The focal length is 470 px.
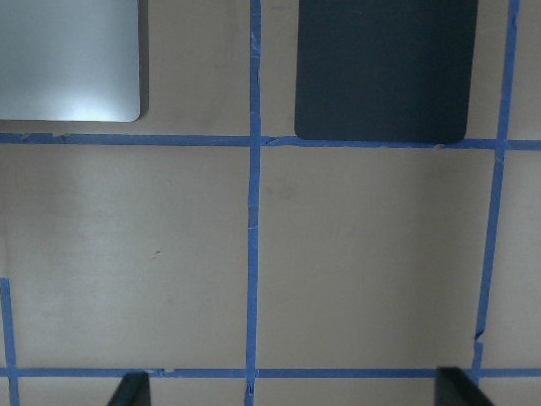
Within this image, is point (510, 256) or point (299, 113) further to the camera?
point (510, 256)

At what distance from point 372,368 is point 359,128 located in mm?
250

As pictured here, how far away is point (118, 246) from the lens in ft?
1.500

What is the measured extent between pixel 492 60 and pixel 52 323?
500mm

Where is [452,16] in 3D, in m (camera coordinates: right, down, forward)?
(0.167, -0.171, 0.439)

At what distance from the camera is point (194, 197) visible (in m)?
0.454

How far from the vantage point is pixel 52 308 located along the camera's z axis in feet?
1.522

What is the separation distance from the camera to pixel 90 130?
438 millimetres

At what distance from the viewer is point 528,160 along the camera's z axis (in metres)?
0.467

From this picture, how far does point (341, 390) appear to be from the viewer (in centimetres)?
49.6

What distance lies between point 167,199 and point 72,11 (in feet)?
0.615

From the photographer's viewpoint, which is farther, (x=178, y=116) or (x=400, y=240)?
(x=400, y=240)

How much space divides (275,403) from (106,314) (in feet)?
0.658

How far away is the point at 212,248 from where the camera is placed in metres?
0.463

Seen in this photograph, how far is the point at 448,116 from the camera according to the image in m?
0.454

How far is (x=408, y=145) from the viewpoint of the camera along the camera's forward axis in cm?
45.7

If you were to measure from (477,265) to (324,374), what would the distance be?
7.56 inches

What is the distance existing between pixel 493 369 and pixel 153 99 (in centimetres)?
44.6

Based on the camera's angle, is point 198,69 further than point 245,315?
No

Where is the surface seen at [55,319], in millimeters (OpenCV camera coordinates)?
(-218, 119, 466)

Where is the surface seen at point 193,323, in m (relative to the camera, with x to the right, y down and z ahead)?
(-0.078, 0.124, 0.475)
